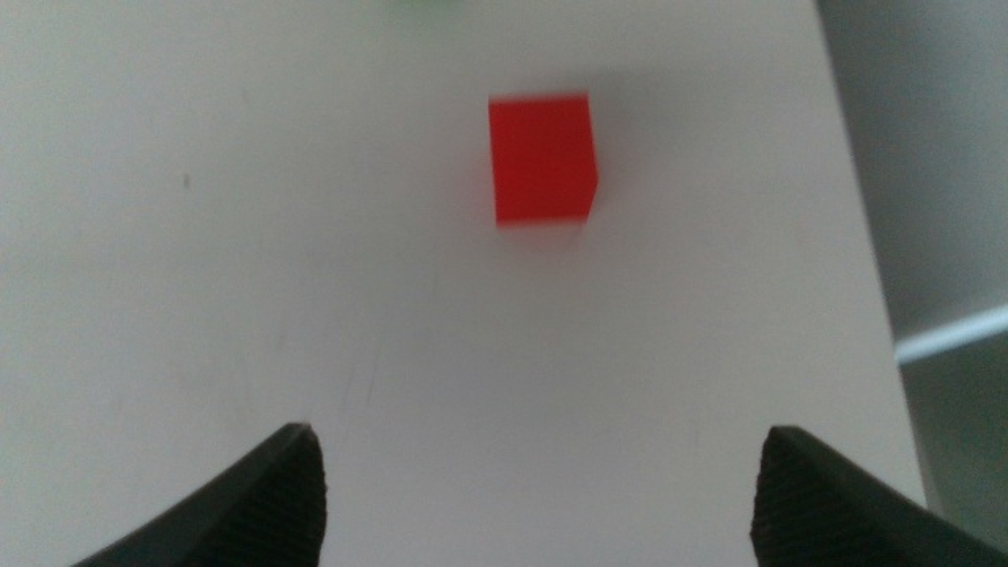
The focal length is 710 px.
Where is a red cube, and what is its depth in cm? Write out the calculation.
Pixel: (542, 158)
Opposite edges: (539, 94), (548, 225)
Size in the image = √((548 − 539)² + (225 − 94)²) = 131 px
Physical size ≈ 6.6 cm
Depth = focal length × physical size ÷ size in the image = 710 × 6.6 ÷ 131 = 35.8 cm
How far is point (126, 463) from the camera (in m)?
0.347
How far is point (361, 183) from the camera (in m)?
0.390
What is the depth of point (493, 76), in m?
0.411
